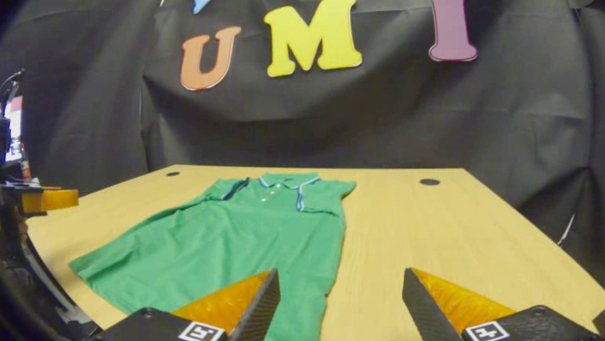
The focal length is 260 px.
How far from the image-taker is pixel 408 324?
188 millimetres

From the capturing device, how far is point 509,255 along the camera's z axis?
0.242m

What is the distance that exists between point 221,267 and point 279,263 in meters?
0.082

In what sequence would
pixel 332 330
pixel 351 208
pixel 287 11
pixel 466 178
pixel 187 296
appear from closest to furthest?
pixel 332 330 → pixel 187 296 → pixel 351 208 → pixel 466 178 → pixel 287 11

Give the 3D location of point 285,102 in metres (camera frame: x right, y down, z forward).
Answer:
(-0.065, -0.267, 0.838)

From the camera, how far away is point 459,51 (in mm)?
538

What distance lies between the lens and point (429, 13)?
52.5 centimetres

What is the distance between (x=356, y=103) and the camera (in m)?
0.750

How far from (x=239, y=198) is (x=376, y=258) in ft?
1.216

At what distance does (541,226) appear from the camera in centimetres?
47.8

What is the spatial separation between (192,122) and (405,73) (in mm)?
880

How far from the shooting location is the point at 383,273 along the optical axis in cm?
28.1

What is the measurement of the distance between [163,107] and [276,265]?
3.534 ft

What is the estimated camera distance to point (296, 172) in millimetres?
806

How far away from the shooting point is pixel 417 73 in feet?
2.071

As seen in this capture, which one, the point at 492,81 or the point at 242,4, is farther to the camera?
the point at 242,4

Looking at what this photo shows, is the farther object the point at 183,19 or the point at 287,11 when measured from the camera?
the point at 183,19

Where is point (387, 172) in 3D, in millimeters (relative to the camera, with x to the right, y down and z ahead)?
(256, 6, 725)

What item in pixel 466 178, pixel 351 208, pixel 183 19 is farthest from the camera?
pixel 183 19

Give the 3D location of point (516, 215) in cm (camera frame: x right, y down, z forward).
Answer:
(40.3, 10.4, 33.9)

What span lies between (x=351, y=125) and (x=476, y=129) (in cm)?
40.5

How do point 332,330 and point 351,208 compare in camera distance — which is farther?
point 351,208

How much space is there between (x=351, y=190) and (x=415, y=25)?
0.580m
